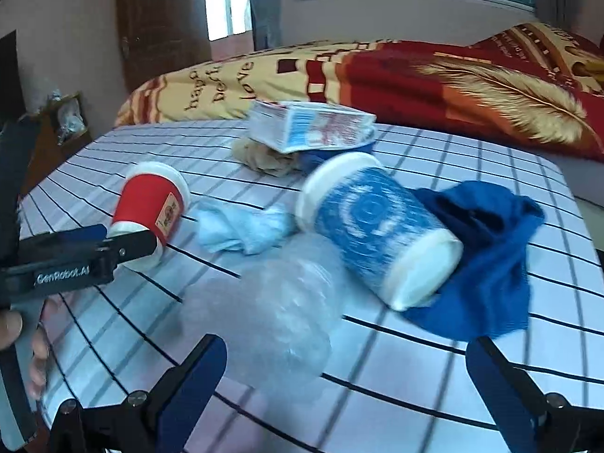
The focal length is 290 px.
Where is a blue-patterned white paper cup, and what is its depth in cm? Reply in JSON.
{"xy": [389, 238], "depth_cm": 14.0}
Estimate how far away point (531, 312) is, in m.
0.15
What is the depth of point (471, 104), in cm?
36.3
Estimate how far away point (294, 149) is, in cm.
20.3
